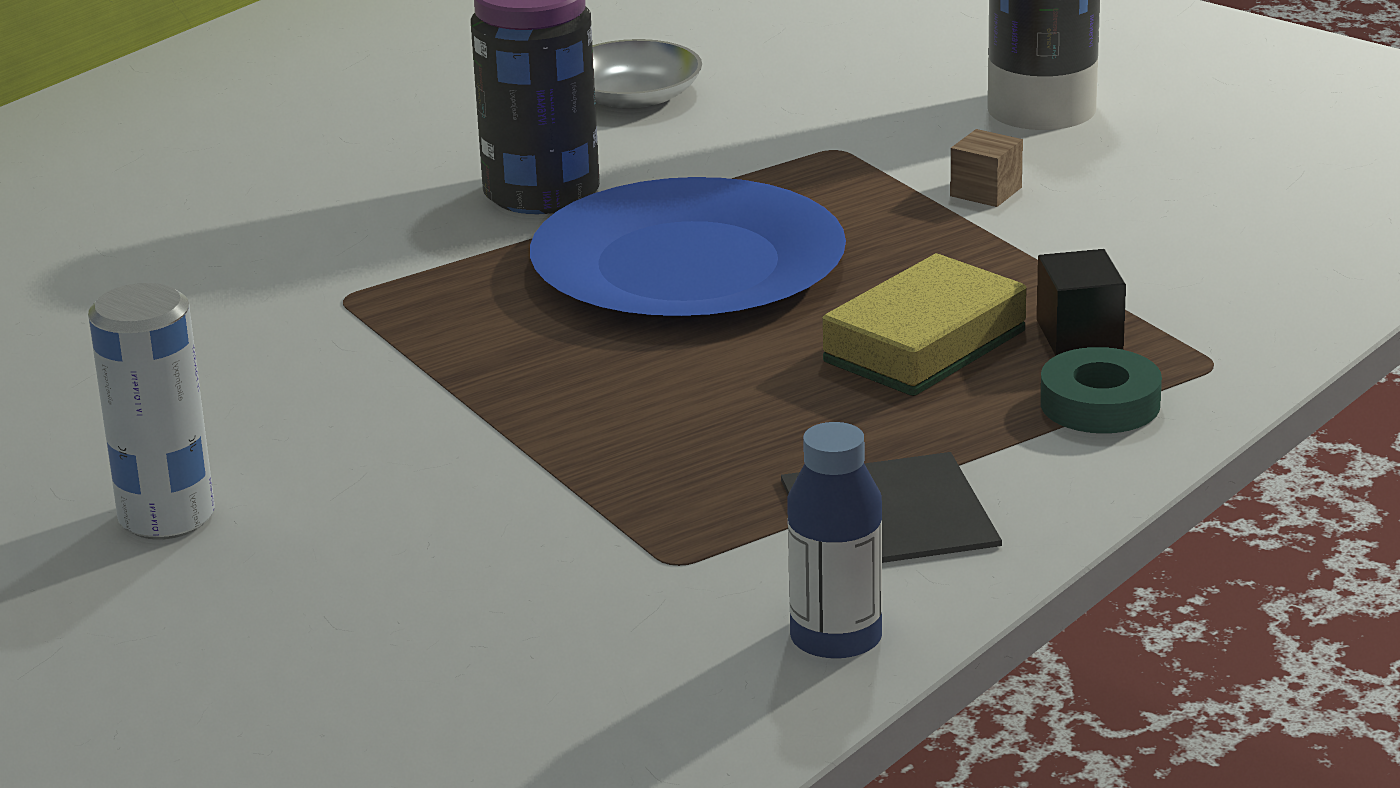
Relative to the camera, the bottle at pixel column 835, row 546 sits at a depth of 1.50 m.
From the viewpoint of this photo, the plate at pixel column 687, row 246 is 1.94 m away.
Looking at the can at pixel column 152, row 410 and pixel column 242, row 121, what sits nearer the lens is the can at pixel column 152, row 410.
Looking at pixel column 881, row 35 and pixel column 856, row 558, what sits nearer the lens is pixel column 856, row 558.
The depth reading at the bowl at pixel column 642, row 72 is 2.19 m.
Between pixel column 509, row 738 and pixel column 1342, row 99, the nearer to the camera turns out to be pixel column 509, row 738.
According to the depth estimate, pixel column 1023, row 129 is 2.09 m from the camera.
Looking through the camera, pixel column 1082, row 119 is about 2.10 m away.
